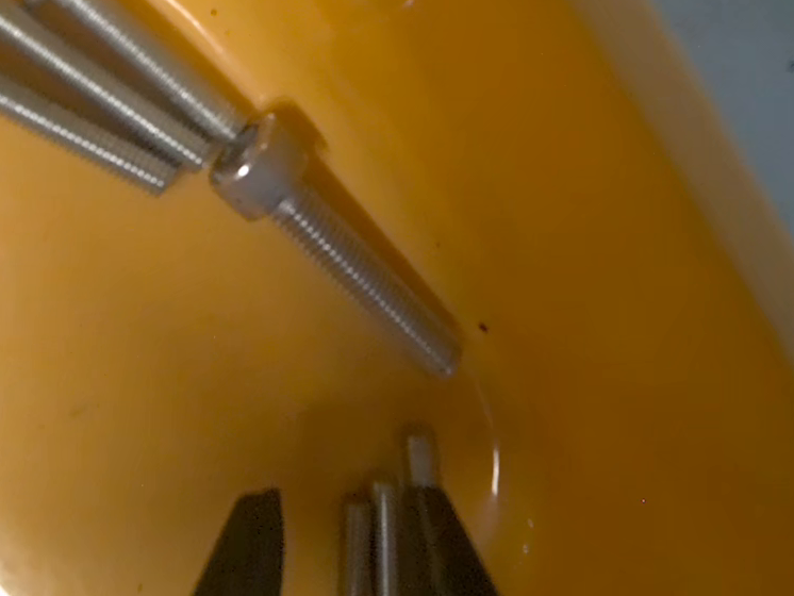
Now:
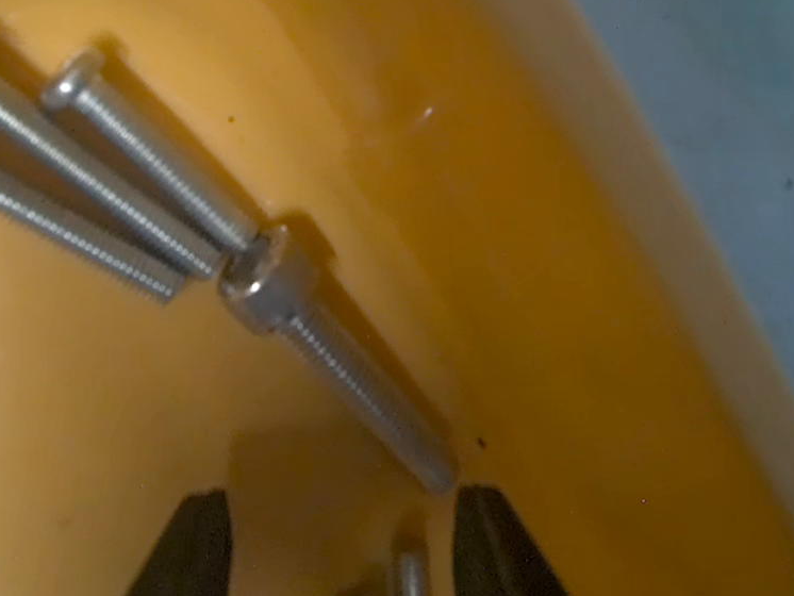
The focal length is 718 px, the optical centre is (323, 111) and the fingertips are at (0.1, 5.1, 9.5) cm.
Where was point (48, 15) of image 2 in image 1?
out of view
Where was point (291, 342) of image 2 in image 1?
[284, 227]
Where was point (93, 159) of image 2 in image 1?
[76, 52]
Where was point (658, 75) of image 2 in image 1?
out of view
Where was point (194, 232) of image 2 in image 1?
[182, 124]
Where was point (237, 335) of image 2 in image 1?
[230, 223]
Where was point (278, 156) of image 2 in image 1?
[263, 47]
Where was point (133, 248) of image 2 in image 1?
[122, 141]
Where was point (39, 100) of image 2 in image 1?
out of view
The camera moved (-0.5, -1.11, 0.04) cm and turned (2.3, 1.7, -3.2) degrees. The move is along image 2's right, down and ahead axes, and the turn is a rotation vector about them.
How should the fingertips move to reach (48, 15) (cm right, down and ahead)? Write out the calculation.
Match in image 1: out of view, so can't triangulate
Estimated depth ≈ 9.3 cm
Right of the camera = (x - centre x) * depth / focal length = (48 - 323) * 9.3 / 718 = -3.6 cm
Down from the camera = (y - centre y) * depth / focal length = (15 - 111) * 9.3 / 718 = -1.2 cm
Offset = (right, down, depth) - fingertips = (-3.6, -1.2, 9.3) - (0.1, 5.1, 9.5) = (-3.7, -6.3, -0.2) cm
Between the fingers? no
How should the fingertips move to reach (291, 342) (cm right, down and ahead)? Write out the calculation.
Match in image 1: (284, 227)
Lens distortion: small, but non-square pixels can throw off triangulation
Estimated depth ≈ 10.6 cm
Right of the camera ≈ -0.5 cm
Down from the camera ≈ 3.2 cm
Offset = (right, down, depth) - fingertips = (-0.5, 3.2, 10.6) - (0.1, 5.1, 9.5) = (-0.6, -1.9, 1.1) cm
Between the fingers? no
